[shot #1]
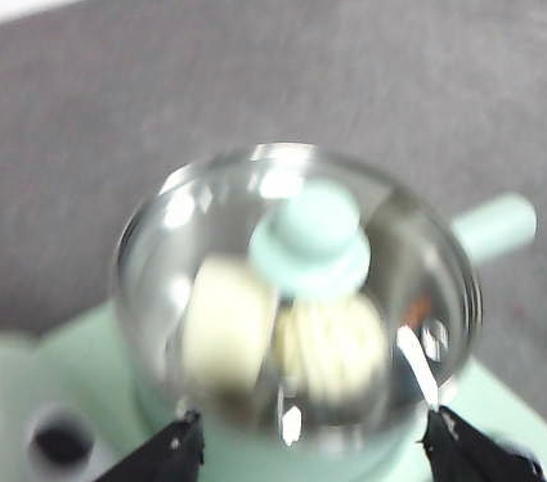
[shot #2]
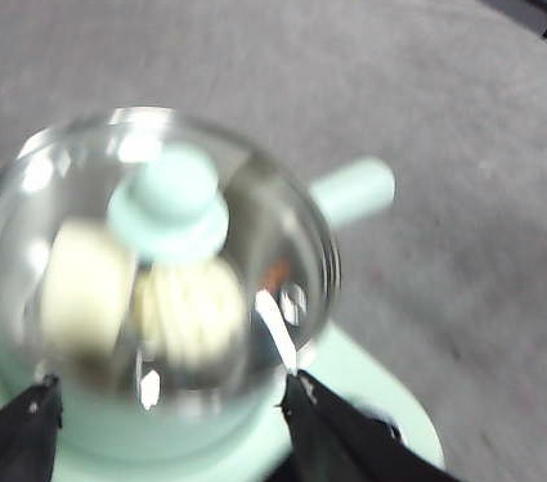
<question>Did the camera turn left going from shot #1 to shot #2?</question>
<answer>No.</answer>
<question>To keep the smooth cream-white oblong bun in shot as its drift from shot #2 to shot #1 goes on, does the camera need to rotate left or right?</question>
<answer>Right.</answer>
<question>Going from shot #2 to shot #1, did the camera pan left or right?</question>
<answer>Left.</answer>
